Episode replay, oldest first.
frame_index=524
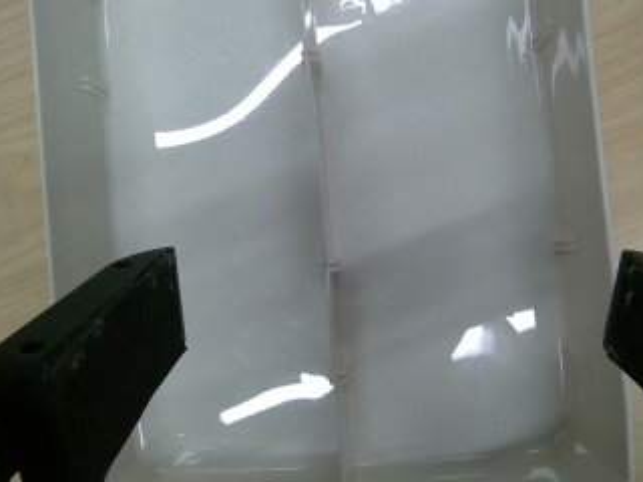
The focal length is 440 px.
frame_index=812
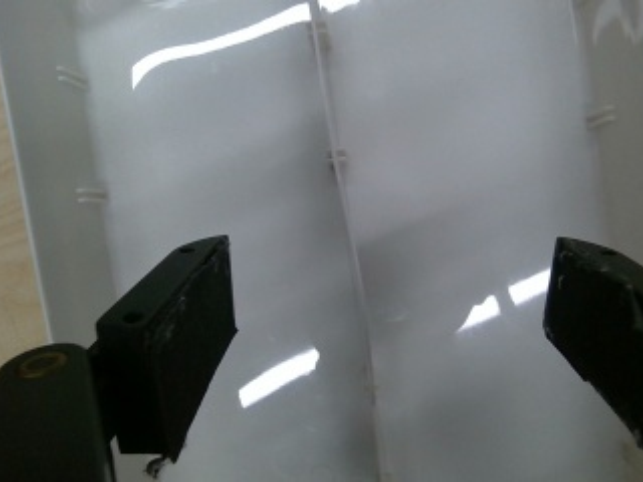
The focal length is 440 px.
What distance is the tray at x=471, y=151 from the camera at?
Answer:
5.5 in
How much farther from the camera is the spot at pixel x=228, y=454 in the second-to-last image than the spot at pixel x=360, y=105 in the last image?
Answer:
1.0 in
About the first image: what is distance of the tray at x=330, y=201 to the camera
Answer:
6.4 in
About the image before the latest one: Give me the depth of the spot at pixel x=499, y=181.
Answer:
6.0 in
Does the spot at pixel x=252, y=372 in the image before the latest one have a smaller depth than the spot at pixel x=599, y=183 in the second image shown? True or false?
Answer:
False
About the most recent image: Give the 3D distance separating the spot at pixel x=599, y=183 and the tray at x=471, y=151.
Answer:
1.7 in
